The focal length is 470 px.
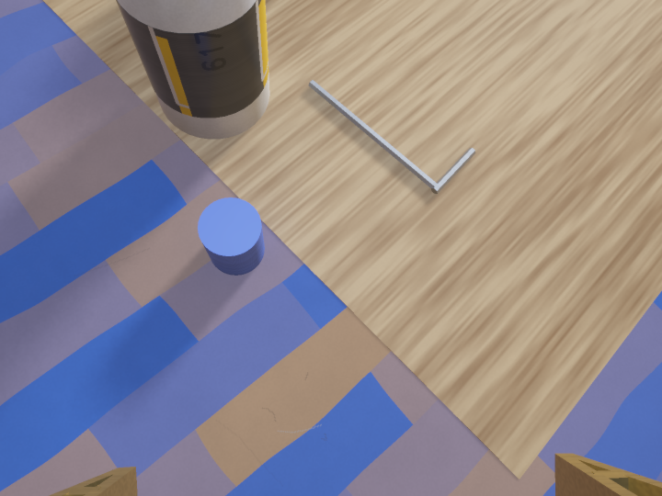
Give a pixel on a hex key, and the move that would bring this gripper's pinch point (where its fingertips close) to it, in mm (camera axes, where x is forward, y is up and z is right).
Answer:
(391,149), offset (87, 96, 22)

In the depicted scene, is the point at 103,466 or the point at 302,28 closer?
the point at 103,466

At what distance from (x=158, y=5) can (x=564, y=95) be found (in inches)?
6.93

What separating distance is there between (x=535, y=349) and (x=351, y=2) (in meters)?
0.173

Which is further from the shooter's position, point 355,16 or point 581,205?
point 355,16

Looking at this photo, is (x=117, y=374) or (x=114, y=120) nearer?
(x=117, y=374)

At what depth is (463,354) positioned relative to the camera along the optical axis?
0.174m

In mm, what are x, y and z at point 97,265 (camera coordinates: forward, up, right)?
(173, -7, -85)

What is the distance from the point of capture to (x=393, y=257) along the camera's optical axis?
183 millimetres

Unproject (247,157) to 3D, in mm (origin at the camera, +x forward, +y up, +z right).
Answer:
(191, 37, -34)

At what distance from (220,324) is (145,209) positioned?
0.054 meters

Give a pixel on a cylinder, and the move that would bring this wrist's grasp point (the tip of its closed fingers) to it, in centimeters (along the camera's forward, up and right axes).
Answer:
[232,235], offset (4.8, 6.0, -3.6)

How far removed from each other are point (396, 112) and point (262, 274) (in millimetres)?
92

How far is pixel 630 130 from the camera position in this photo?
213 mm

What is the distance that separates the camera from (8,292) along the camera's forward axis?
0.167 metres

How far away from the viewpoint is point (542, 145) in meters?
0.206

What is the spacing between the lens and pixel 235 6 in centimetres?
13.7

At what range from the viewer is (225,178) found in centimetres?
18.8

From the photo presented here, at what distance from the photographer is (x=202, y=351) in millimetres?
166
